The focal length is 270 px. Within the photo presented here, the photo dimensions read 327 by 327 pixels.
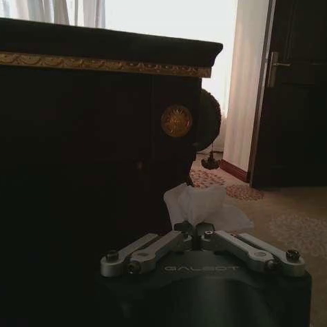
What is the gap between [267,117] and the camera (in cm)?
188.5

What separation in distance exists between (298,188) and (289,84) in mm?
801

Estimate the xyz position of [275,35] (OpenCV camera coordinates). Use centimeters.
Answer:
(74.2, -84.8, 173.0)

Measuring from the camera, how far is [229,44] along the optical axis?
2.697 metres

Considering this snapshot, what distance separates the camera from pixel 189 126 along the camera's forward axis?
370 millimetres

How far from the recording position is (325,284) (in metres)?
1.044

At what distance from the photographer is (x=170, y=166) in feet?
1.319

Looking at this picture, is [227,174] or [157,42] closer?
[157,42]

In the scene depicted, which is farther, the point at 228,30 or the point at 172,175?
the point at 228,30

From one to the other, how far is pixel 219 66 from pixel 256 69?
2.784 ft

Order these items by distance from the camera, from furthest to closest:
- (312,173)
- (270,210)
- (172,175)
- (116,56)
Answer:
(312,173) > (270,210) > (172,175) > (116,56)

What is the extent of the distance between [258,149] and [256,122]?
8.01 inches

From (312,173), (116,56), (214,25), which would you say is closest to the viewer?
(116,56)

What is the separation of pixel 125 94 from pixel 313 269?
3.933ft

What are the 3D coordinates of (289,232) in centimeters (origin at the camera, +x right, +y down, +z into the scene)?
(68.6, 37.9, 141.7)

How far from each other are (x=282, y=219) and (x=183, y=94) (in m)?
1.463

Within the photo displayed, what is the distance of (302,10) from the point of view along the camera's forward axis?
1703mm

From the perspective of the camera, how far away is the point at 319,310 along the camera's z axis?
3.013 feet

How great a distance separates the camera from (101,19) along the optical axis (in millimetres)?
2316

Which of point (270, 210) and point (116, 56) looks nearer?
point (116, 56)

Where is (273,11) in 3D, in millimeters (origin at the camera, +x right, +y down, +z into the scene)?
(711, -985, 1701)

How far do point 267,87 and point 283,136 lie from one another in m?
0.386

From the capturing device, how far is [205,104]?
47.85 inches
